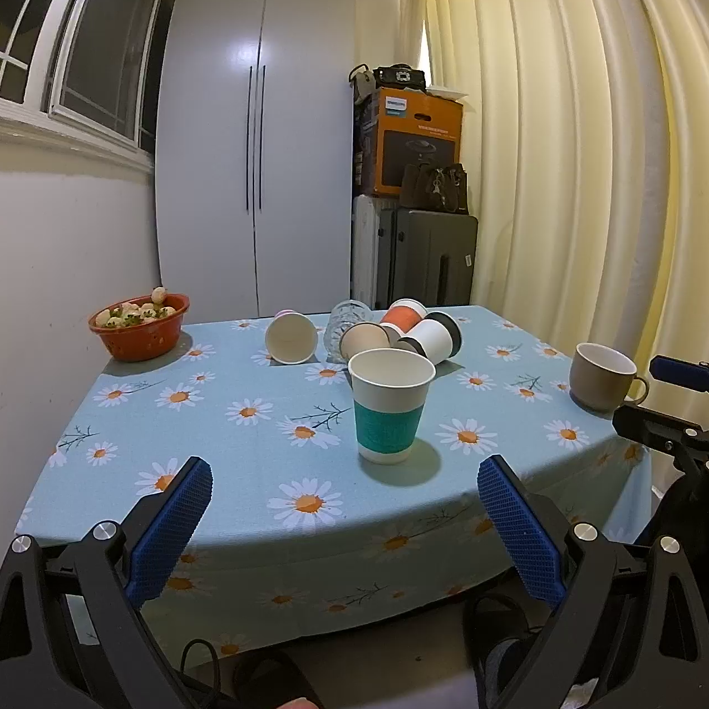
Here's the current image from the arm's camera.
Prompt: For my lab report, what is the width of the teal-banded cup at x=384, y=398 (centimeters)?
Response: 6.1 cm

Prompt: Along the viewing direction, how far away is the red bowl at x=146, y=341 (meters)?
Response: 0.463 m

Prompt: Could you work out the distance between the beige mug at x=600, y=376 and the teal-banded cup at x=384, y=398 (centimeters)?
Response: 30.9 cm

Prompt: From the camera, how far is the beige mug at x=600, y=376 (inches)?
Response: 14.0 in

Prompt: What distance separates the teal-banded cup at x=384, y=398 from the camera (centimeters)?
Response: 27.3 cm

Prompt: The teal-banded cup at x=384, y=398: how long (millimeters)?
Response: 106 mm

